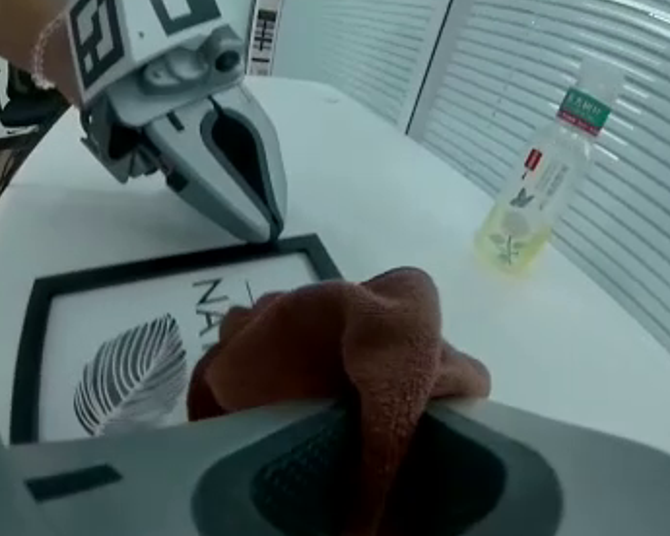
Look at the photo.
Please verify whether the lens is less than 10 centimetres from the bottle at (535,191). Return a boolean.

False

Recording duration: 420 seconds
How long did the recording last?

420 seconds

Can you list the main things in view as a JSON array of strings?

["gripper with a black and white marker", "gripper jaws in the foreground", "brown cloth", "black picture frame with a leaf print", "clear plastic bottle", "white table", "window blinds"]

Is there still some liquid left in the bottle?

Yes, a little yellowish liquid

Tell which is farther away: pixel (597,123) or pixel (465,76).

Pixel (465,76)

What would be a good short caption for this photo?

Grippers wiping a framed leaf print

